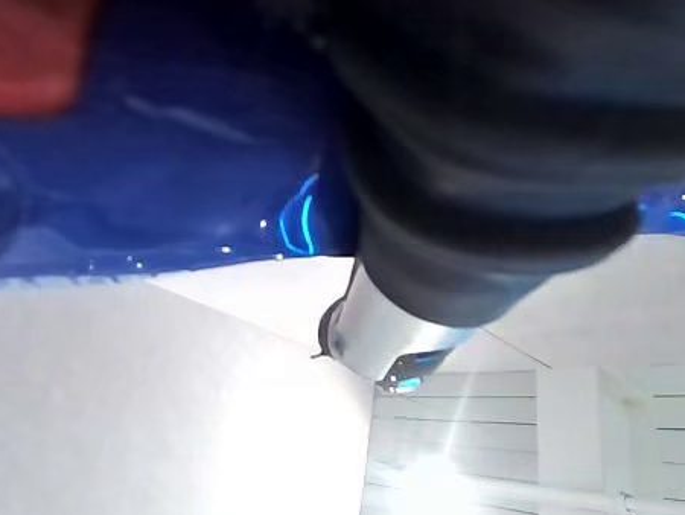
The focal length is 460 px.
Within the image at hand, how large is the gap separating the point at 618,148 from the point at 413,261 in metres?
0.047

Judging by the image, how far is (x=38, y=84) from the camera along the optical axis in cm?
9.4

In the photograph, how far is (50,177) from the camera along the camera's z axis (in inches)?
3.94

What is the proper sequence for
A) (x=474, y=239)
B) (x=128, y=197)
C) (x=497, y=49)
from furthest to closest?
(x=128, y=197) → (x=474, y=239) → (x=497, y=49)

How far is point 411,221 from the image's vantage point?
87 millimetres

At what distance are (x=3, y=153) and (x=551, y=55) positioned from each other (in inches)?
4.23

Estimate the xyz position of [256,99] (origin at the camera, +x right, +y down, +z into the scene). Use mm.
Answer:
(-21, -39, 111)

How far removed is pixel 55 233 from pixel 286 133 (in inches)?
2.35

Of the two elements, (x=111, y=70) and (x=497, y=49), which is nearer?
(x=497, y=49)

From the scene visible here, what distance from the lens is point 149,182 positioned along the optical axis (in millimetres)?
108

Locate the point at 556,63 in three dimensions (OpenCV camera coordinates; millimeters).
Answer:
(30, -27, 64)

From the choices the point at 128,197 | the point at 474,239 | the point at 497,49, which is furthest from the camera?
the point at 128,197

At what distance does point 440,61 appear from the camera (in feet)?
0.219

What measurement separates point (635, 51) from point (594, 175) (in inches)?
0.82

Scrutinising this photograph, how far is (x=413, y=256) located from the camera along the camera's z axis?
103 millimetres

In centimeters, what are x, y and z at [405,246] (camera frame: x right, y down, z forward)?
(1.3, -0.2, 9.8)

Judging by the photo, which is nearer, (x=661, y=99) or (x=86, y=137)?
(x=661, y=99)

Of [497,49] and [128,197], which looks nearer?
[497,49]

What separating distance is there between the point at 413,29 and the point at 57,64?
78mm

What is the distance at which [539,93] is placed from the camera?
6.6 centimetres

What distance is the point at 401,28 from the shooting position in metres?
0.067

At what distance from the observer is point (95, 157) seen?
0.335ft
